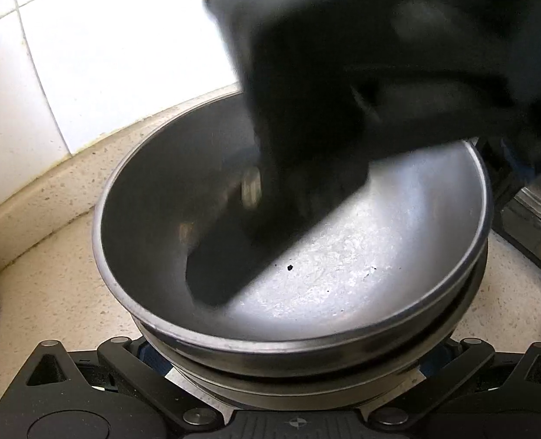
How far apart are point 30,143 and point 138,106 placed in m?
0.088

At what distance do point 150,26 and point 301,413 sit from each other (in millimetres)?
242

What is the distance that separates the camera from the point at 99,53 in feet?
0.585

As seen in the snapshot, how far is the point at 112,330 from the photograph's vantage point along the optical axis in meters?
0.152

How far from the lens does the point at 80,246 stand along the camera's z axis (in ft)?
0.654

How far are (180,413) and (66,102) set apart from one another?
21.6 cm

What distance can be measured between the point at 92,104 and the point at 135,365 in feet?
0.641

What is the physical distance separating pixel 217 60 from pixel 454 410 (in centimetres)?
26.7

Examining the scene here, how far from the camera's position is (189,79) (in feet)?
0.767

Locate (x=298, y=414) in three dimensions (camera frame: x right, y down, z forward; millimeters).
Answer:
(5, 40, 57)

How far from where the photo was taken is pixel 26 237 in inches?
7.71

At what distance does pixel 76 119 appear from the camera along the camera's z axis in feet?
0.642

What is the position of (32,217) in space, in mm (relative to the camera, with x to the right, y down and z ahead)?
(-180, -6, 194)

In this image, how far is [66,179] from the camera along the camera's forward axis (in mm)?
200

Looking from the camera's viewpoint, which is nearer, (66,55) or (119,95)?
(66,55)

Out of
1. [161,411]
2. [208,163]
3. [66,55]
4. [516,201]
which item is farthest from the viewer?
[516,201]

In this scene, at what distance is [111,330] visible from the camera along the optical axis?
15.2cm

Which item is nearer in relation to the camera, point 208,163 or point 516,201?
point 208,163

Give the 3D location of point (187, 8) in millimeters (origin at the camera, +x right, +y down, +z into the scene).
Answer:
(-64, -157, 197)

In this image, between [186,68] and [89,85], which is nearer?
[89,85]

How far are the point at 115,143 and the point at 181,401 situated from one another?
0.202 meters

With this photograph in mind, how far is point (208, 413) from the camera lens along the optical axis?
0.059 metres

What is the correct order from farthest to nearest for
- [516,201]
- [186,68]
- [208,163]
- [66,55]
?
1. [186,68]
2. [516,201]
3. [66,55]
4. [208,163]
